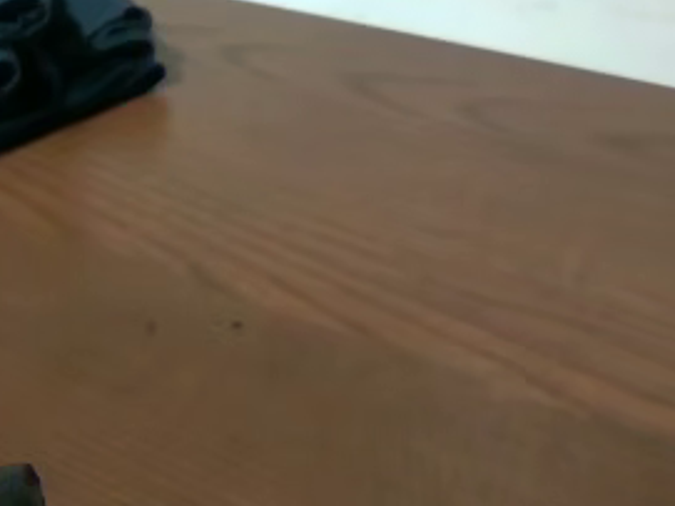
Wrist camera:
The depth of the spot at (267, 395) is 34.4 centimeters.
Looking at the spot at (499, 73) and the spot at (290, 499), what sits nearer the lens is the spot at (290, 499).
The z-distance from the camera to the spot at (439, 412) is 33.1 centimeters.
The spot at (43, 345) has a depth from the camera of 37.5 centimeters.
From the viewpoint of this photo, the spot at (651, 327) is 36.5 centimeters away.
